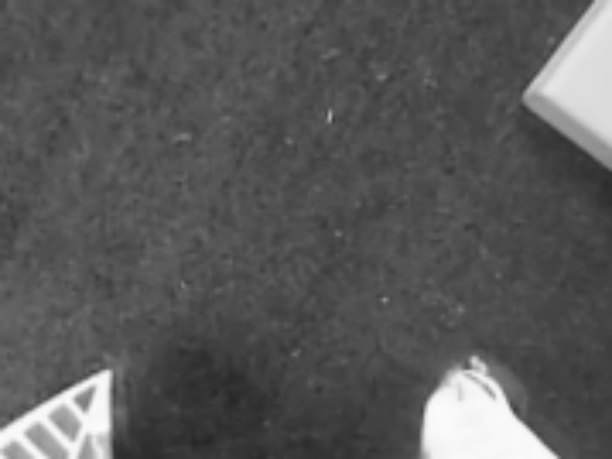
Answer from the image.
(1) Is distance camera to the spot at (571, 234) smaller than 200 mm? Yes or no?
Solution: Yes
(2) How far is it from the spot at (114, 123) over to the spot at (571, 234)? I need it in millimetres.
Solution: About 65 mm
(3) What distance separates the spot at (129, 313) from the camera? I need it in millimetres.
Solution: About 129 mm
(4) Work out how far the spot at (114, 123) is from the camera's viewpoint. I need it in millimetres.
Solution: About 128 mm
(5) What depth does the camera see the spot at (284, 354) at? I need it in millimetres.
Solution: About 132 mm
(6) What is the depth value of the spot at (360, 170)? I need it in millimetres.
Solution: About 133 mm
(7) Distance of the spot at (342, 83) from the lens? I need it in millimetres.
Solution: About 132 mm
